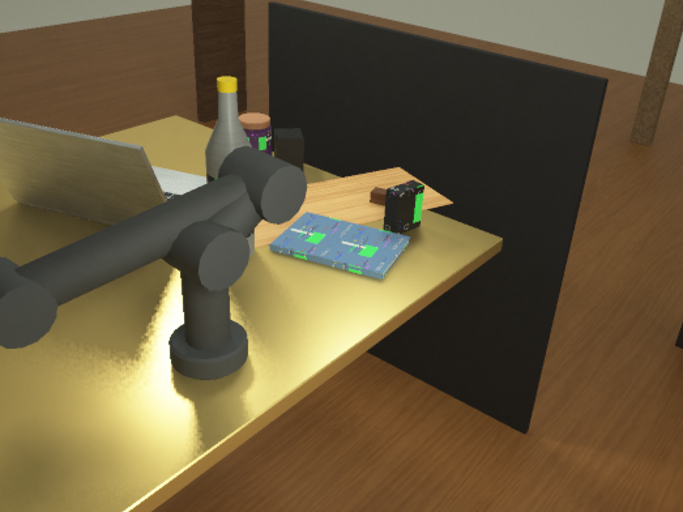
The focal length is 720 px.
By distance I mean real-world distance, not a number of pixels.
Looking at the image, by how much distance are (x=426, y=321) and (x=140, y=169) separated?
1091 millimetres

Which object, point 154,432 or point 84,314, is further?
point 84,314

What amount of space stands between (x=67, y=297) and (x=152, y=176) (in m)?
0.336

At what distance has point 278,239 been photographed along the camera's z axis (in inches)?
50.22

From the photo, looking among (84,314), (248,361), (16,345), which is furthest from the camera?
(84,314)

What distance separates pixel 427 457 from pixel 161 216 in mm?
1210

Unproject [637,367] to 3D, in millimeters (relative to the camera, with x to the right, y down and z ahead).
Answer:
(922, 348, 2219)

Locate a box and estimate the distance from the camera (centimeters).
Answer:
(404, 207), 131.5 centimeters

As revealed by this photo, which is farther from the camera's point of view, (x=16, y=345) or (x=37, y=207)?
(x=37, y=207)

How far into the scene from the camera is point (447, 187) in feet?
5.939

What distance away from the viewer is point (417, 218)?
135.6 centimetres

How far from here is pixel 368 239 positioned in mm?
1290

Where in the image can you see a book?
(341, 244)

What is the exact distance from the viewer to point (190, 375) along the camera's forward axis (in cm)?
95.7

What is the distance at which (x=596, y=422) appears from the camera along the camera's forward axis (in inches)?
78.61

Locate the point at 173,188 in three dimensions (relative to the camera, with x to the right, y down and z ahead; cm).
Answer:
(-33.2, -13.3, 143.7)

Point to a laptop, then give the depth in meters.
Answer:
(73, 170), 1.215 meters

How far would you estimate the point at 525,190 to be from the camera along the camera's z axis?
5.476 ft

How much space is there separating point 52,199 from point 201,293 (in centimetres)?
55.2

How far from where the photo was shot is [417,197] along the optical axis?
1330mm
